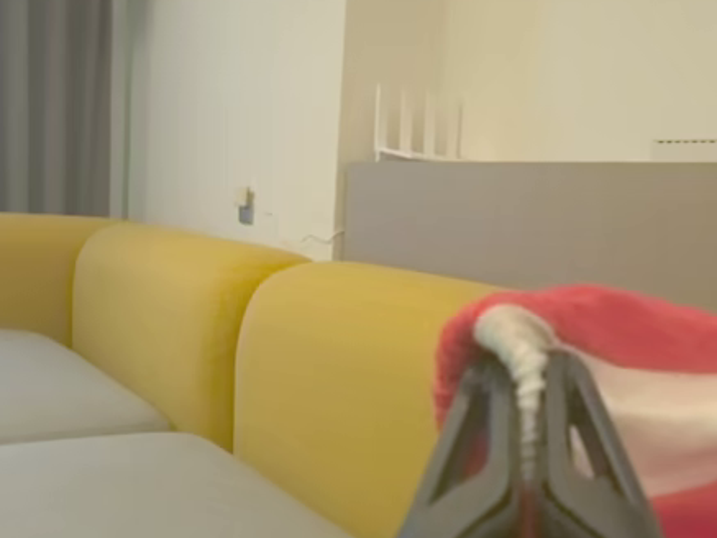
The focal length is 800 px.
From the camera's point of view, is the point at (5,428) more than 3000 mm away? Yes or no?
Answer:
no
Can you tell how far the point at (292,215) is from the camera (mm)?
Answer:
2114 mm or so.
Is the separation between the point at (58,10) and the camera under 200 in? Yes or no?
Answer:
yes
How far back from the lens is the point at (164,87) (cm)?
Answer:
Somewhere near 298.7 cm.
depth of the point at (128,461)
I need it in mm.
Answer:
1320 mm from the camera.
